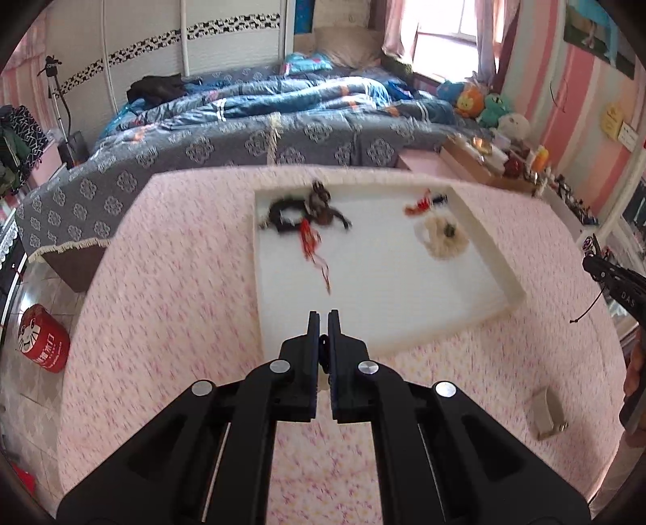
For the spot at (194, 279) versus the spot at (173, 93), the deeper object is the spot at (173, 93).
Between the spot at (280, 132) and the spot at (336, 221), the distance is 442 mm.
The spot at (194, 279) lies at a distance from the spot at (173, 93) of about 2024 mm.
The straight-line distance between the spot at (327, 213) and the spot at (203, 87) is 2067 mm.
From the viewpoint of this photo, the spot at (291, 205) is 339 mm away.
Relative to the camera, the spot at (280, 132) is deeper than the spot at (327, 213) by 296 mm.
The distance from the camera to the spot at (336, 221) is 348 mm.
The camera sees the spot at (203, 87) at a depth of 1540 mm.
